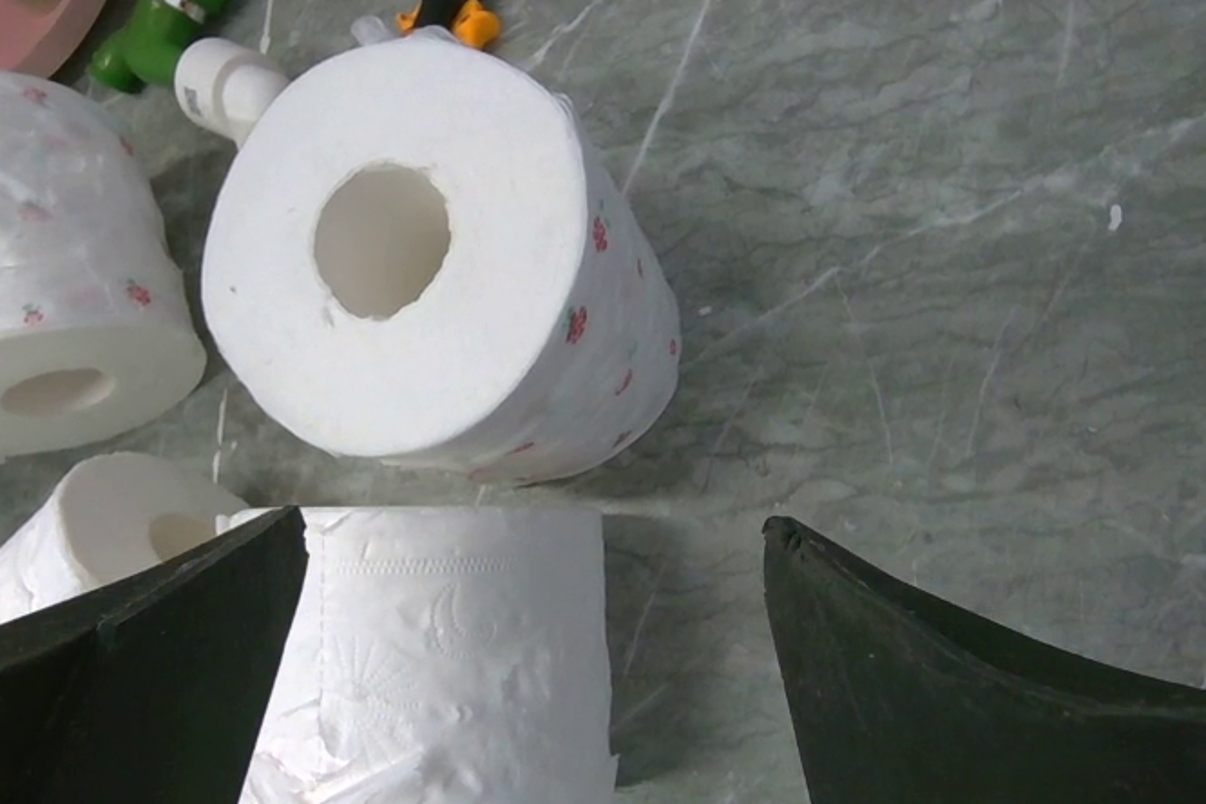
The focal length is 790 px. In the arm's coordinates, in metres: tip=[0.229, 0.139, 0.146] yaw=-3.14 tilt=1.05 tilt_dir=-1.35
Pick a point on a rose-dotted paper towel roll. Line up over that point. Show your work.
Rose-dotted paper towel roll: at (33, 348)
Spot straight below the gripper: (681, 535)
Error right in the picture ≈ -0.209 m
Error up in the picture ≈ 0.064 m
Picture right, in the arm's axes = (cos(yaw), sin(yaw)) = (cos(-3.14), sin(-3.14)) = (-1.000, -0.002)
Picture up, in the arm's axes = (-sin(yaw), cos(yaw)) = (0.002, -1.000)
Move = error right × picture right + error up × picture up = -0.209 × (-1.000, -0.002) + 0.064 × (0.002, -1.000) = (0.209, -0.064) m
New position = tip + move = (0.229, 0.139) + (0.209, -0.064) = (0.438, 0.075) m
Length of the move = √(0.209² + (-0.064)²) = 0.219 m
Lined up before the move (within 0.02 m)? 0.219 ≥ 0.02, so no
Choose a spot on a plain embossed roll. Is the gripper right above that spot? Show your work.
Plain embossed roll: at (433, 765)
Spot straight below the gripper: (681, 535)
Error right in the picture ≈ -0.039 m
Error up in the picture ≈ -0.055 m
Picture right, in the arm's axes = (cos(yaw), sin(yaw)) = (cos(-3.14), sin(-3.14)) = (-1.000, -0.002)
Picture up, in the arm's axes = (-sin(yaw), cos(yaw)) = (0.002, -1.000)
Move = error right × picture right + error up × picture up = -0.039 × (-1.000, -0.002) + (-0.055) × (0.002, -1.000) = (0.039, 0.055) m
New position = tip + move = (0.229, 0.139) + (0.039, 0.055) = (0.268, 0.194) m
Length of the move = √(0.039² + 0.055²) = 0.067 m
Lined up (within 0.02 m)? 0.067 ≥ 0.02, so no
